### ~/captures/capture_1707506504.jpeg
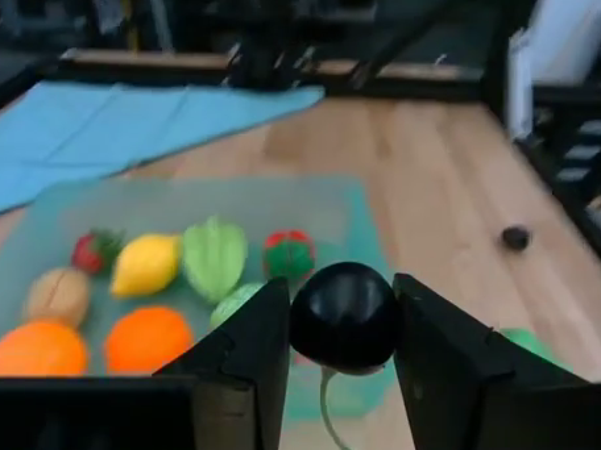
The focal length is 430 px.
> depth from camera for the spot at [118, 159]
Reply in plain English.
Roughly 49.3 cm from the viewpoint.
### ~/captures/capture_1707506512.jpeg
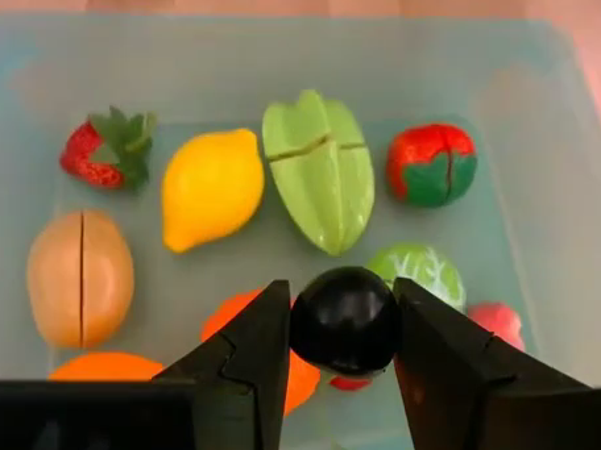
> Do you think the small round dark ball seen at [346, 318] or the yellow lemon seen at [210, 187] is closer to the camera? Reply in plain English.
the small round dark ball
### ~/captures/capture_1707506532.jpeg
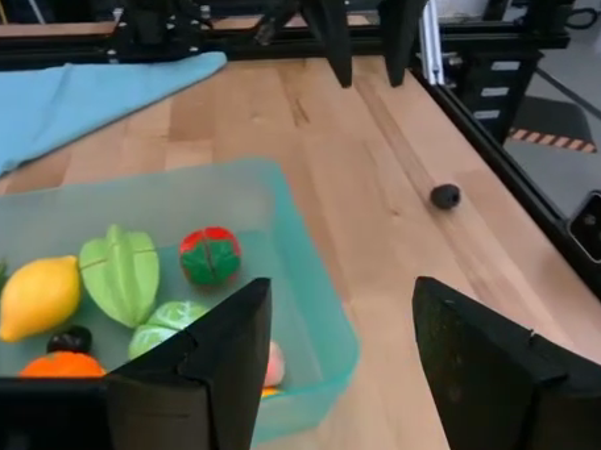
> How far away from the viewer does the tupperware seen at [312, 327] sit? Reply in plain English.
Somewhere near 29.0 cm.
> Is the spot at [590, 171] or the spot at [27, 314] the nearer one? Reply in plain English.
The spot at [27, 314] sits closer.
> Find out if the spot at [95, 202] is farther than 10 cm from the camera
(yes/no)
Yes
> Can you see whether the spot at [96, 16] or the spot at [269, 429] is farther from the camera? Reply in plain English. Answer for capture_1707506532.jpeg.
Farther: the spot at [96, 16]
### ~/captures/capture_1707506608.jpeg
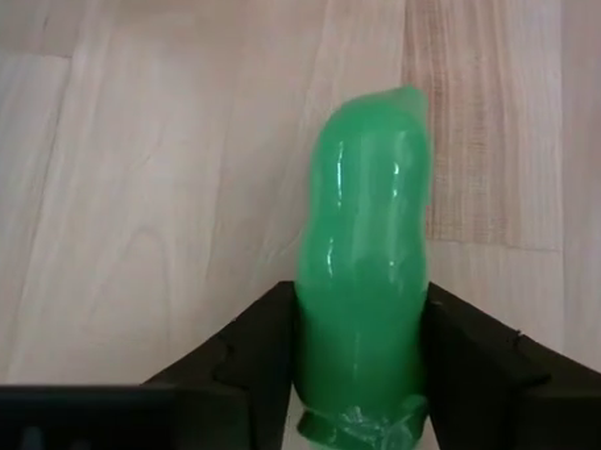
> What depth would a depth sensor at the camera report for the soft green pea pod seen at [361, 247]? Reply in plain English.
Close to 8.2 cm.
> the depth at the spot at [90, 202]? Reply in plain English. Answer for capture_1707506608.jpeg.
Maybe 10.6 cm.
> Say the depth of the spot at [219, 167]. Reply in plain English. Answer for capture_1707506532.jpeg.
Its depth is about 31.6 cm.
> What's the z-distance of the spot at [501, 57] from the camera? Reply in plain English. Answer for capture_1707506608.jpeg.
Looks like 11.5 cm.
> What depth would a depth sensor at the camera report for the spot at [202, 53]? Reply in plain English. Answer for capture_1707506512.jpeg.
I'd say 24.3 cm.
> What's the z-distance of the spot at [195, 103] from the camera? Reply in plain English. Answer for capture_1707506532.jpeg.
51.8 cm from the camera.
